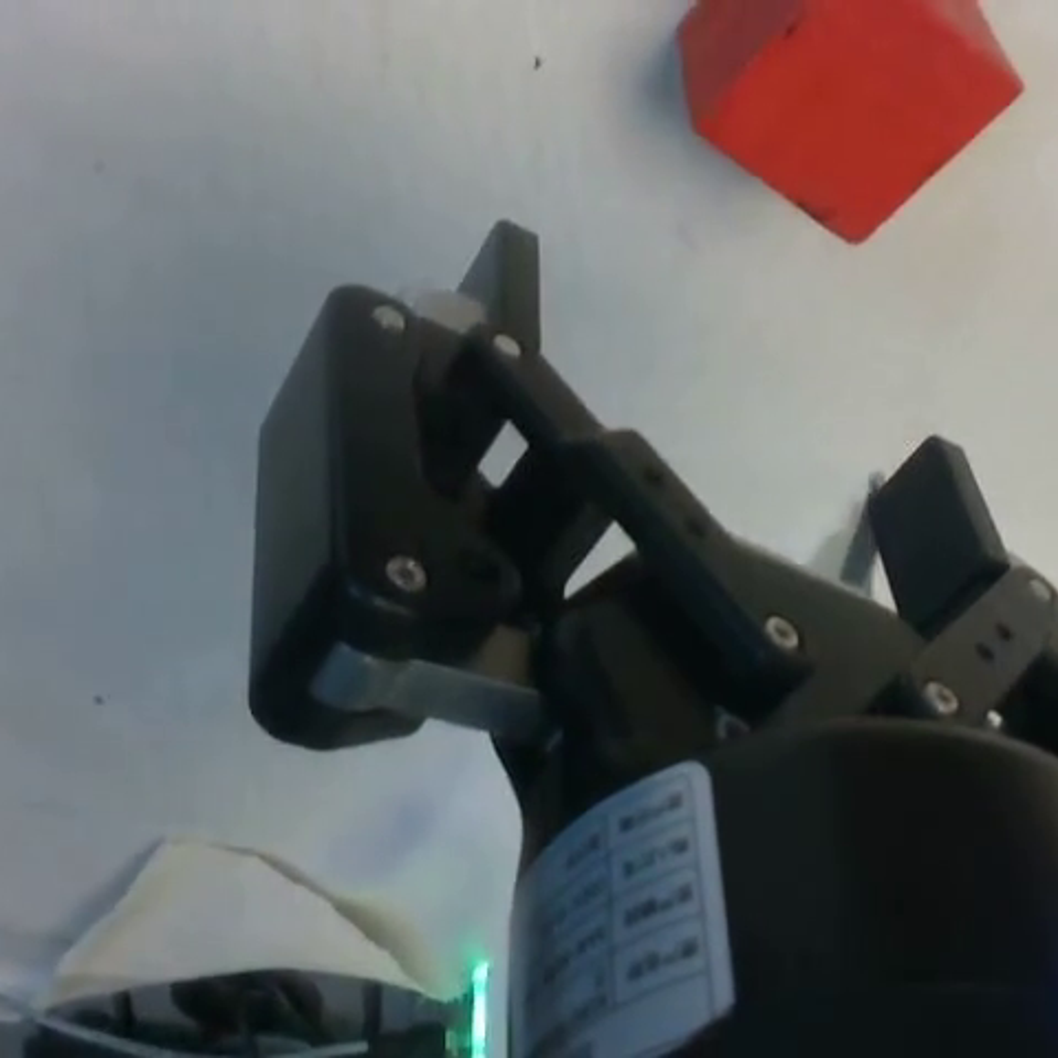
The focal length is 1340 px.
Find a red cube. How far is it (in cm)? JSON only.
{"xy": [849, 100], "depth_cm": 27.6}
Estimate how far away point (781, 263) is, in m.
0.361
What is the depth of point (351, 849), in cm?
54.7
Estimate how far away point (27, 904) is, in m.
0.587
